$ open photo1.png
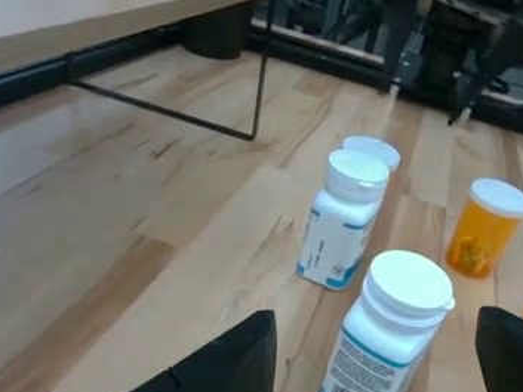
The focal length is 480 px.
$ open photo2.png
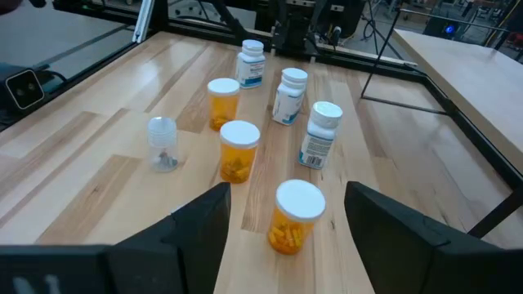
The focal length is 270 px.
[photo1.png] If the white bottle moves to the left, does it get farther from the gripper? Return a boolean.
false

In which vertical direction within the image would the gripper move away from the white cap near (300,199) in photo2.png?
up

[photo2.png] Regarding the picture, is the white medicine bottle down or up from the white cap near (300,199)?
up

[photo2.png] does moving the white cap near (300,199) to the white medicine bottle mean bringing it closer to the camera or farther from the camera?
farther

